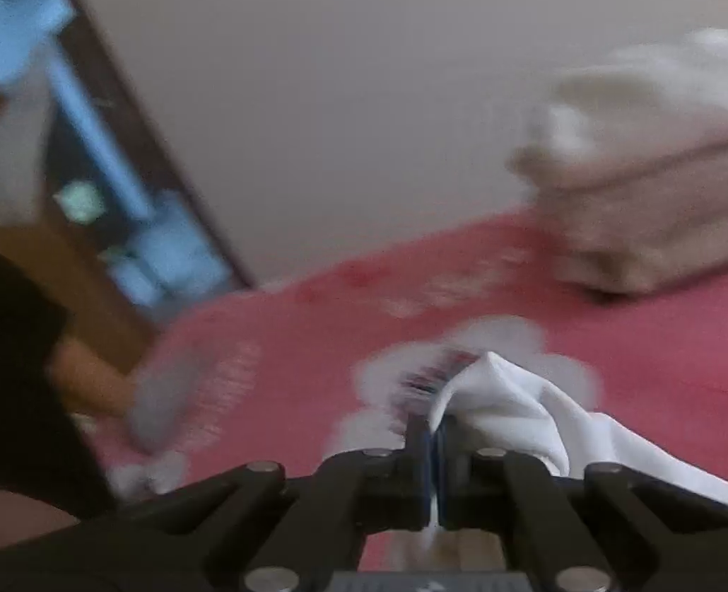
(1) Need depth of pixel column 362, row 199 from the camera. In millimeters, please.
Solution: approximately 1605 mm
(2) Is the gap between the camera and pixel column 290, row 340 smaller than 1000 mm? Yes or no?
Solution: yes
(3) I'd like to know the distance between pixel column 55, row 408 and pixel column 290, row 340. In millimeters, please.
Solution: approximately 337 mm
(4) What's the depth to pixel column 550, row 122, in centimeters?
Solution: approximately 43.5 cm
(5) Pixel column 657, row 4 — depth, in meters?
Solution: approximately 1.037 m
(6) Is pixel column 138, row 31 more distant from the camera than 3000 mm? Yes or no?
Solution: no
